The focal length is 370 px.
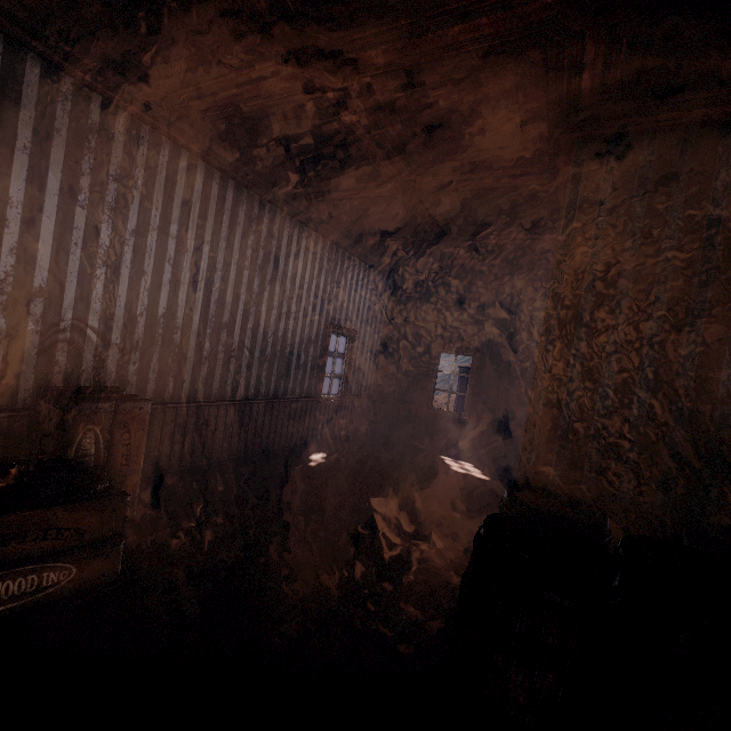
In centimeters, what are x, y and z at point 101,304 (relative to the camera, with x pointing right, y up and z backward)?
(-260, 60, -360)

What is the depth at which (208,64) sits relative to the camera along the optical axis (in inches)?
118

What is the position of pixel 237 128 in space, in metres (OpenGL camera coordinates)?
(-1.36, 2.51, -3.87)

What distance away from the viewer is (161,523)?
330 cm

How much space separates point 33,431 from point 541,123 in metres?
5.16

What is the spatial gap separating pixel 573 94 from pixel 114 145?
4.02m

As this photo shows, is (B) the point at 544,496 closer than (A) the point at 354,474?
Yes

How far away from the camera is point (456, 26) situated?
2332mm

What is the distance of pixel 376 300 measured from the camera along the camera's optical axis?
8.62 meters

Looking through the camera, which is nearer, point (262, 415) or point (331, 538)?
point (331, 538)

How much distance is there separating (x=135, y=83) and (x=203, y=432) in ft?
12.4

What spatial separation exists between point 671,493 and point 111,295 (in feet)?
16.6

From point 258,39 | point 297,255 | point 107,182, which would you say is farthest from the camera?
point 297,255

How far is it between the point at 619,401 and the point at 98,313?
466 centimetres

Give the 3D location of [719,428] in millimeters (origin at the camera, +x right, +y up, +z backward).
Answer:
(2365, -424, -2445)

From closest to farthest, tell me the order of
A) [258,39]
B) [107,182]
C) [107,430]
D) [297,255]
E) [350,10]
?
[350,10] → [258,39] → [107,430] → [107,182] → [297,255]

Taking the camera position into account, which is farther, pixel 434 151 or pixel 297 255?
pixel 297 255

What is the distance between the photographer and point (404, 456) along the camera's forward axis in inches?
277

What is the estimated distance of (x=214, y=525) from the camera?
336 cm

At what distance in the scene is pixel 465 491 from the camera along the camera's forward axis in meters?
5.52

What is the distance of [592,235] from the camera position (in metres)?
2.84

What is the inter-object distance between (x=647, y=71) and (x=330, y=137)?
104 inches

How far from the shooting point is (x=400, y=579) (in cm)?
303
